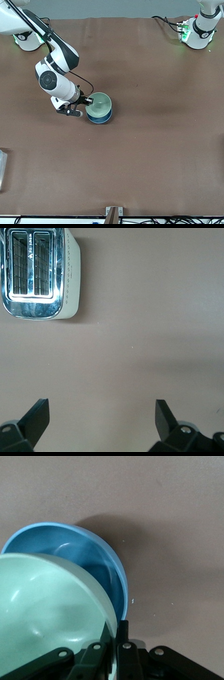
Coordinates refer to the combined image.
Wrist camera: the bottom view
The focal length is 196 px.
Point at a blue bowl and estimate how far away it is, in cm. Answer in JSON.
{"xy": [81, 554], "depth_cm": 19.7}
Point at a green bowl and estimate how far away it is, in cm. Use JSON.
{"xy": [33, 610], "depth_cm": 17.7}
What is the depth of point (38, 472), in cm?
20.2
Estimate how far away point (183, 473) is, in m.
0.176
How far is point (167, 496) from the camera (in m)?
0.185
